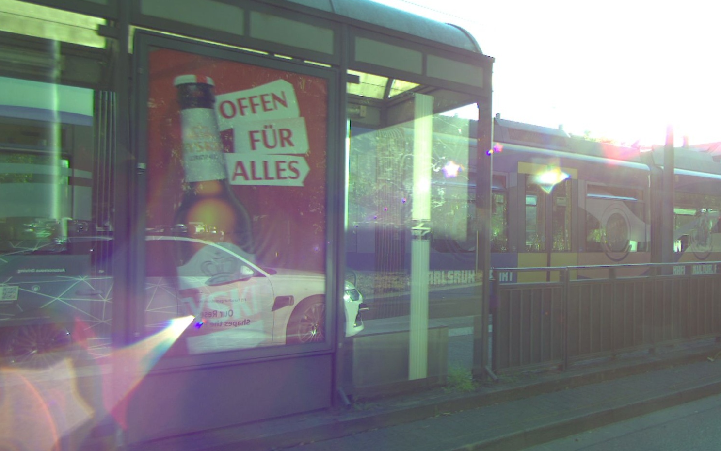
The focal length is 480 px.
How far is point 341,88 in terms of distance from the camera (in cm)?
326

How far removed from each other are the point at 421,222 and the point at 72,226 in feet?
11.7

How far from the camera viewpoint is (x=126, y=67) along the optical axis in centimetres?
257

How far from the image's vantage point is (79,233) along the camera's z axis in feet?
15.7

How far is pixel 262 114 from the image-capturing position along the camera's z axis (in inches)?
119

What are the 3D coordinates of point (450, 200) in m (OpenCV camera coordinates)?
(1.35, -0.36, 7.22)

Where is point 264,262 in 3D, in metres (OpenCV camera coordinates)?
(-0.61, 0.22, 3.01)

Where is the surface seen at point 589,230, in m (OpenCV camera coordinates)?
(4.23, 0.08, 9.02)

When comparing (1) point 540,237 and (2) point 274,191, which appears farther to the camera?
(1) point 540,237

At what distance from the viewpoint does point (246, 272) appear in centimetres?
294

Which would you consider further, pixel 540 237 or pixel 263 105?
pixel 540 237

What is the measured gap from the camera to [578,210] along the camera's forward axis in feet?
29.0

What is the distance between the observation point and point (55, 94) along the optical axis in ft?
15.3

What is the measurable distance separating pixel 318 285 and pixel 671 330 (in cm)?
446

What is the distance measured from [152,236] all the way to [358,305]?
13.6ft

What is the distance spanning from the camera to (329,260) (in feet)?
10.5

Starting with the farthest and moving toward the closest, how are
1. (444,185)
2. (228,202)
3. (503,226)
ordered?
(503,226) > (444,185) > (228,202)

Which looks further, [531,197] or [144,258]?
[531,197]

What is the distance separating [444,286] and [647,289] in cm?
267

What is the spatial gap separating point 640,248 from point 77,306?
993 centimetres

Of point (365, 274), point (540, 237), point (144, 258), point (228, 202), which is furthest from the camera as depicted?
point (540, 237)

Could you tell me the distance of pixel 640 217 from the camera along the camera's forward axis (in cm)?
985

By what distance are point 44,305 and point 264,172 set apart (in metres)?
3.18
